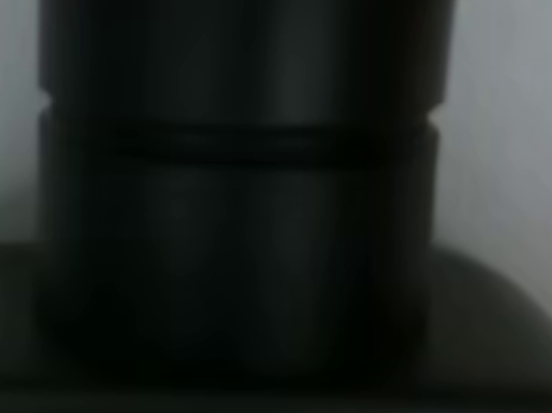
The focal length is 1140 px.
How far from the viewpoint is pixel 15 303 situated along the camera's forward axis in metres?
0.090

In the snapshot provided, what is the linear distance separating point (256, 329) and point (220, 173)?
0.45 inches

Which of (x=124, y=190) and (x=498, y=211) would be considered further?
(x=498, y=211)

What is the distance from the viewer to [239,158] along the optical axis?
0.077 metres

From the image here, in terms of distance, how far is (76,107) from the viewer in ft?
0.260

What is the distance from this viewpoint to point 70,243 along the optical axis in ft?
0.271

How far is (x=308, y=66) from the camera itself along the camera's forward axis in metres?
0.075

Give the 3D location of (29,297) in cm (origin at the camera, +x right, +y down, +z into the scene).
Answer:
(-2.0, 0.7, 9.2)

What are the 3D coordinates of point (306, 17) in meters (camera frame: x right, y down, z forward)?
(0.002, -0.012, 0.074)

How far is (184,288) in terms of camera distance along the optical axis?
79mm

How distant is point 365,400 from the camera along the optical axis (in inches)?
3.11

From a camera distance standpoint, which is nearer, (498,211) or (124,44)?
(124,44)

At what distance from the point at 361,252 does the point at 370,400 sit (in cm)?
1.0

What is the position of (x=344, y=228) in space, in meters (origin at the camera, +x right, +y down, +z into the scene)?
(0.005, 0.002, 0.080)

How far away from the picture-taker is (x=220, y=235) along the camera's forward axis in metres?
0.078

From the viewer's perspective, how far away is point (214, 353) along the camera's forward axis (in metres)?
0.080

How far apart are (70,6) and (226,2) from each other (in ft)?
0.039

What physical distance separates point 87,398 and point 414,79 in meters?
0.032

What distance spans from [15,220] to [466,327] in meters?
0.047

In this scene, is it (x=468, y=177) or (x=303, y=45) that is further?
(x=468, y=177)

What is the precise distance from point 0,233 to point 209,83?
0.151ft
